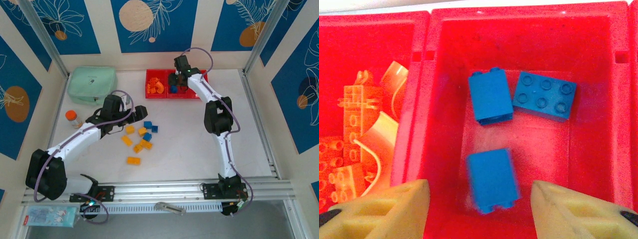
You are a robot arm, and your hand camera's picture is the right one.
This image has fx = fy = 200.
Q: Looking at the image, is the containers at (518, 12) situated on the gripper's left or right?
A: Horizontally, the containers at (518, 12) is offset from the gripper to the right.
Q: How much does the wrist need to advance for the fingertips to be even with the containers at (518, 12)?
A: In the gripper's forward direction, the gap from the tips to the containers at (518, 12) measures 6.8 cm.
